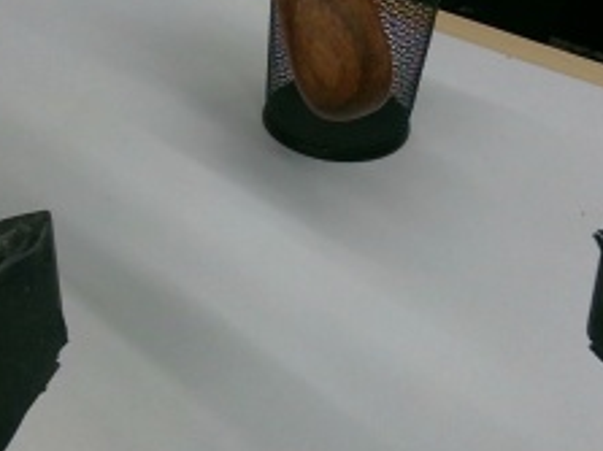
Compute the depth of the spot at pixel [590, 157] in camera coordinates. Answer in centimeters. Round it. 33
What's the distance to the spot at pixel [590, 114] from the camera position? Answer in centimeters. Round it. 37
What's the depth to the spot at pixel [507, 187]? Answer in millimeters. 299
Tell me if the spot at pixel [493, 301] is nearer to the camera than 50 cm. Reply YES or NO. YES.
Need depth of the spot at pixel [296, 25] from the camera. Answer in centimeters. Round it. 16
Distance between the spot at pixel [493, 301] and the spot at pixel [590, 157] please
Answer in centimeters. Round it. 14
